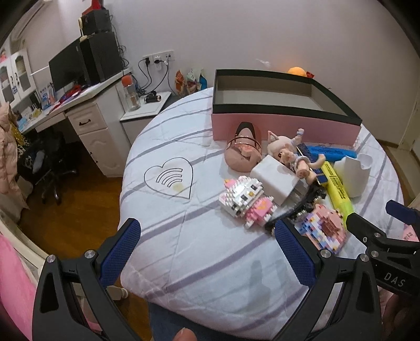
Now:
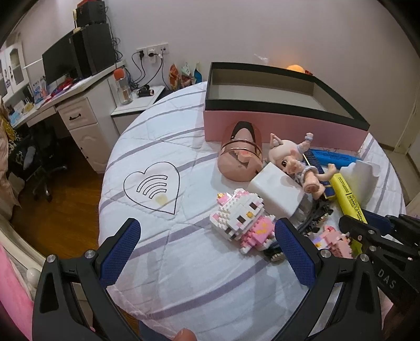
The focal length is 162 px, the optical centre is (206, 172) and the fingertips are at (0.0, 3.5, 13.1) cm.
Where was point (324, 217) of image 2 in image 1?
[318, 199]
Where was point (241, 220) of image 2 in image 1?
[244, 198]
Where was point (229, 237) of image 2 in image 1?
[235, 213]
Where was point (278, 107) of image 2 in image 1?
[277, 109]
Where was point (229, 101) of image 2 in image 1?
[233, 105]
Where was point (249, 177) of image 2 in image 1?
[251, 168]
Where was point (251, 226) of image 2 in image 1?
[253, 203]
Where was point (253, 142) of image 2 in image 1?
[253, 138]
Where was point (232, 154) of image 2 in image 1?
[236, 150]
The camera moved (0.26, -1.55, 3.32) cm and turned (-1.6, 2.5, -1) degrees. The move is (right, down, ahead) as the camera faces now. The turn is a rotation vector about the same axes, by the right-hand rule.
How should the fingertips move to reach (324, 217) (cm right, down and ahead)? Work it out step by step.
In image 1: (318, 199)
Lens distortion: too large to triangulate
Depth ≈ 12.2 cm
Right of the camera ≈ 11.5 cm
Down from the camera ≈ 4.3 cm
From the fingertips = (right, down, depth) − fingertips = (11.5, 4.3, 12.2) − (0.0, 3.5, 13.1) = (11.5, 0.8, -0.9) cm
Between the fingers? no
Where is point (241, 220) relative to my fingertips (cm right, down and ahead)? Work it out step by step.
In image 1: (244, 198)
Lens distortion: small
Corrected for the turn = (244, 198) rotated by (1.6, -2.5, 1) degrees = (236, 194)
Parallax in y = 194 − 220 = -26 px
Pixels from centre = 194 − 172 = 22 px
Depth = (focal length × move down − pixels from centre × move ahead) ÷ parallax = (162 × (-1.55) − 22 × 3.32) ÷ (-26) = (-251.1 − 73.04) ÷ (-26) = -324.14 ÷ (-26) = 12.5 cm
Right of the camera ≈ 2.9 cm
Down from the camera ≈ 3.9 cm
From the fingertips = (right, down, depth) − fingertips = (2.9, 3.9, 12.5) − (0.0, 3.5, 13.1) = (2.9, 0.4, -0.6) cm
Between the fingers? maybe
